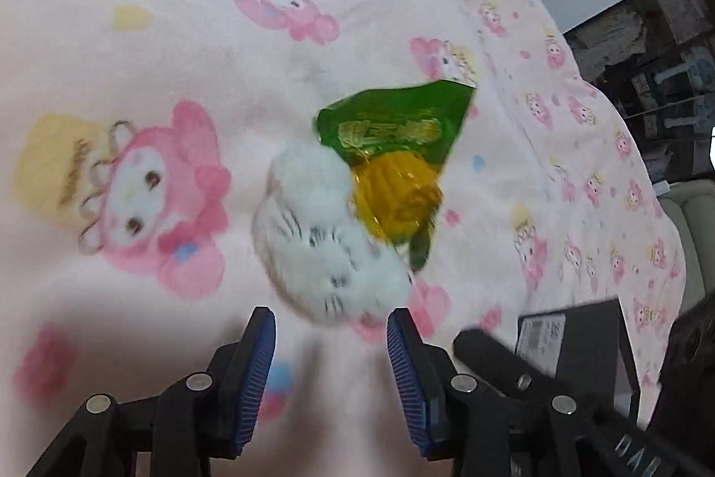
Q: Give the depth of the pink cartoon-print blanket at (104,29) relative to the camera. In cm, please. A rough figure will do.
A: About 11 centimetres from the camera.
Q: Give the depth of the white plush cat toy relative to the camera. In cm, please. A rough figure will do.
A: About 16 centimetres from the camera.
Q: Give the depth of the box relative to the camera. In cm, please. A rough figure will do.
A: About 24 centimetres from the camera.
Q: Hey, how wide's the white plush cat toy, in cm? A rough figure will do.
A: 5 centimetres or so.
